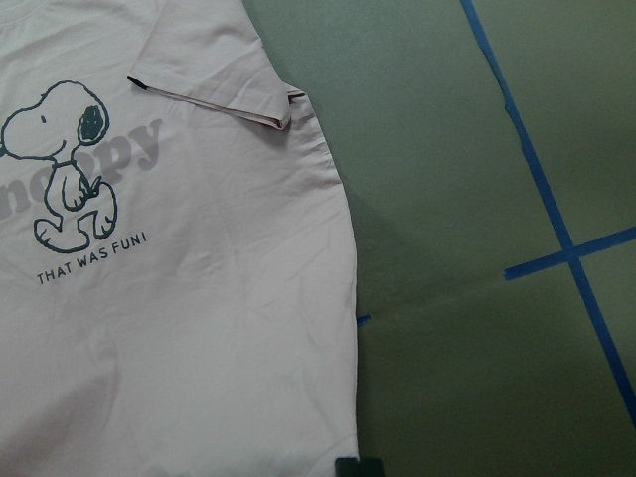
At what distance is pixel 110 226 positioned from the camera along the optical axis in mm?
419

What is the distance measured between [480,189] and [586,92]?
12.2 cm

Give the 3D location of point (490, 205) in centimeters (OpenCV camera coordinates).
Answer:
(15.3, -2.8, 41.1)

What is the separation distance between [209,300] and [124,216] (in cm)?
11.1

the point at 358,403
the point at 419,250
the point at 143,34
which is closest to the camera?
the point at 358,403

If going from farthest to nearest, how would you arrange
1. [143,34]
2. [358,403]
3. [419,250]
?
[143,34]
[419,250]
[358,403]

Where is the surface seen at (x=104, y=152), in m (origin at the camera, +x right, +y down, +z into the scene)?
(-0.201, -0.079, 0.431)

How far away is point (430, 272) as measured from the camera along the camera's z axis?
1.328 feet

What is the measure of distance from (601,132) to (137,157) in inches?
16.44

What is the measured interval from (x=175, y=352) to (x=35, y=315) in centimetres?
13.7

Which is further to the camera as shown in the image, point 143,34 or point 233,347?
point 143,34

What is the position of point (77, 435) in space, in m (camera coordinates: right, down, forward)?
(-0.207, 0.170, 0.392)

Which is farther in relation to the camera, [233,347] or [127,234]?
[127,234]

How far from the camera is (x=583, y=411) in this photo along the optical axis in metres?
0.363

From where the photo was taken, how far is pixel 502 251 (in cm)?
40.3

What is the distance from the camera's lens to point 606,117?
40.0cm

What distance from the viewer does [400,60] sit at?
0.441 metres

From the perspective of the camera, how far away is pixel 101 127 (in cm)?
43.9

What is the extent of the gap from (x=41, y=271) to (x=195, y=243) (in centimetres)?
14.7

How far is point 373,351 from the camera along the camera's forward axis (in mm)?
387

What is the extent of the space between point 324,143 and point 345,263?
0.112 m

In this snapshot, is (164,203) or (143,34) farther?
(143,34)

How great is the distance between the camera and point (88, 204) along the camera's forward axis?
42.5 centimetres
